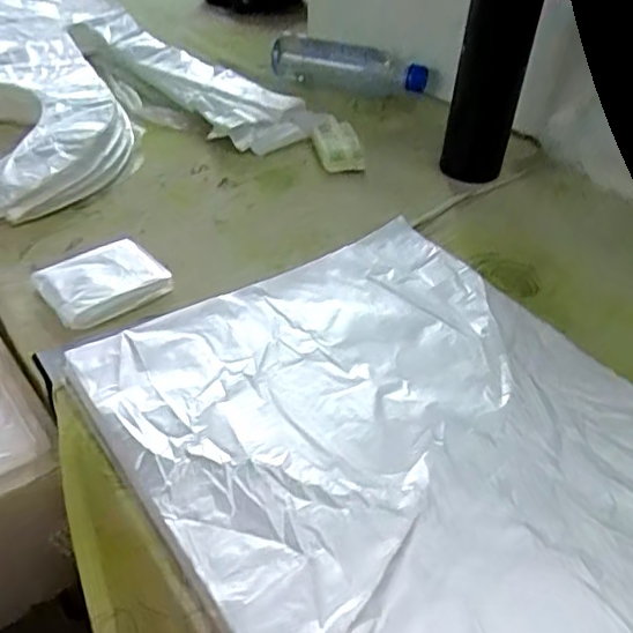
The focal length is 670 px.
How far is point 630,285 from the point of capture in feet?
1.832

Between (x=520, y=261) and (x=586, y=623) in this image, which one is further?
(x=520, y=261)

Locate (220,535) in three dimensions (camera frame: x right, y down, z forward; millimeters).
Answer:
(-50, 114, 348)

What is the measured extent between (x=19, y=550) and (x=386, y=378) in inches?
11.58

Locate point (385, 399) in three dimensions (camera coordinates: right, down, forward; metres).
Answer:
(0.044, 0.053, 0.427)

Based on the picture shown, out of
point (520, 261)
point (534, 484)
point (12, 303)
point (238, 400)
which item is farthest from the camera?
point (520, 261)

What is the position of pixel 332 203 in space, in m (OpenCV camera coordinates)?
(0.015, -0.108, 0.639)

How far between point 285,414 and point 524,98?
0.519 meters

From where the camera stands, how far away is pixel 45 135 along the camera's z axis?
25.47 inches

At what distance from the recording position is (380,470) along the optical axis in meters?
0.383

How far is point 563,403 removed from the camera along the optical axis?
16.72 inches

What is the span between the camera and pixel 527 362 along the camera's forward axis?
451mm

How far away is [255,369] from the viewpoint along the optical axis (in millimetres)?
441

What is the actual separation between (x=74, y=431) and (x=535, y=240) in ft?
1.364

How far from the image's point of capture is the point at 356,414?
0.418 meters

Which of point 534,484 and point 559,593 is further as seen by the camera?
point 534,484

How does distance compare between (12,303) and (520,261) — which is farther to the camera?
(520,261)

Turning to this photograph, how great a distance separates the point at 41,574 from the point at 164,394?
0.694 feet

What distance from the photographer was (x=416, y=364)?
0.452 metres

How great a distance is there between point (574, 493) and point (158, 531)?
0.230 meters

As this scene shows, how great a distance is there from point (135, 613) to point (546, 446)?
0.258 m

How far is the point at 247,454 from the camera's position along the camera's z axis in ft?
1.266

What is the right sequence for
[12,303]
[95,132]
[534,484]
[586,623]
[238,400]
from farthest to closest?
[95,132] → [12,303] → [238,400] → [534,484] → [586,623]
